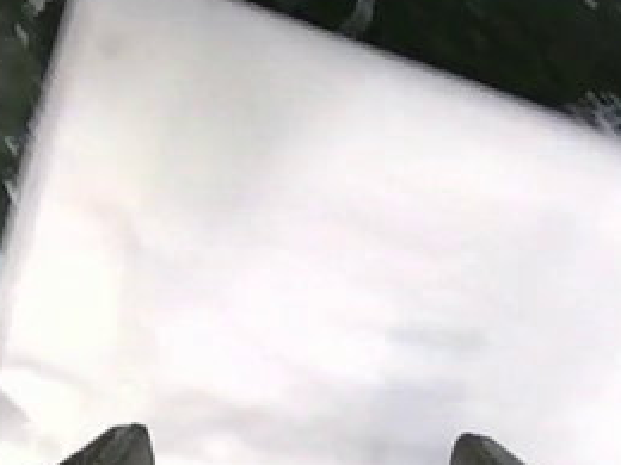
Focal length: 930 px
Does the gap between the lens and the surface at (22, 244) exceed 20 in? No
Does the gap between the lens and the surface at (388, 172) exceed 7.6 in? Yes
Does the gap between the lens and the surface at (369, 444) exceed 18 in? No
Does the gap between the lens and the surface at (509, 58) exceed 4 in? Yes
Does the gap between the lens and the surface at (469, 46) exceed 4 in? Yes
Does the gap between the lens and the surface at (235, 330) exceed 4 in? Yes
